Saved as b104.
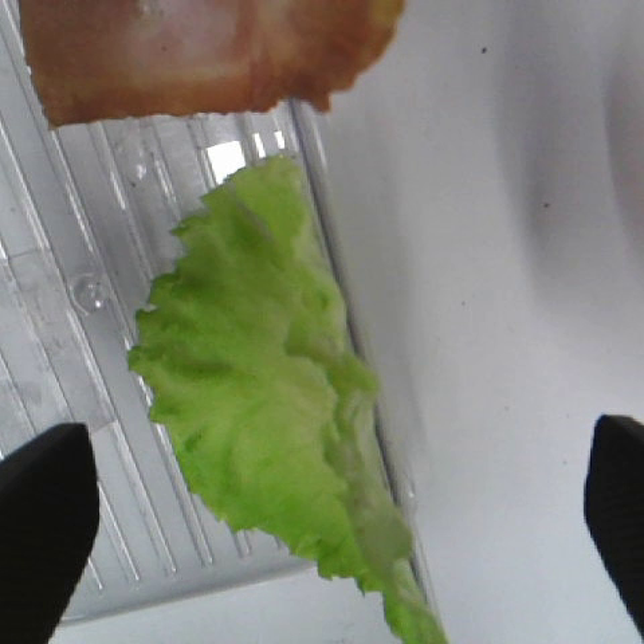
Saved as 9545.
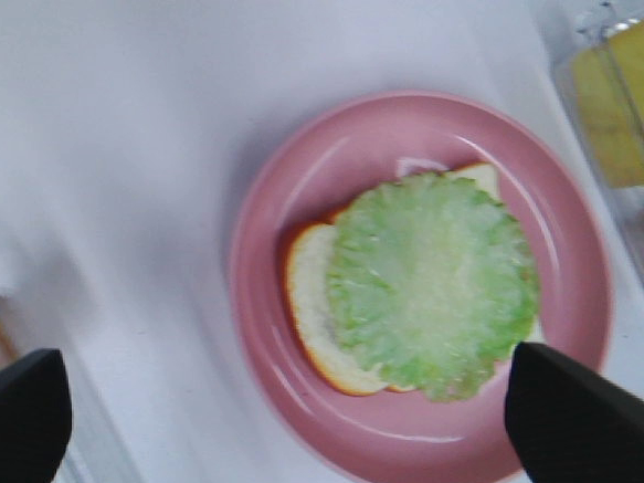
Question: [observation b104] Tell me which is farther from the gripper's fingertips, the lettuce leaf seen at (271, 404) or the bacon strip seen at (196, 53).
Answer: the bacon strip

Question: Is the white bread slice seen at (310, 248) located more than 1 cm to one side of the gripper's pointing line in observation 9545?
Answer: yep

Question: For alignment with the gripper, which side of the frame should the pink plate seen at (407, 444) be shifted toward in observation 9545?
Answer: left

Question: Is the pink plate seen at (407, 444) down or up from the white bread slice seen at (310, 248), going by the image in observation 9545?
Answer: down

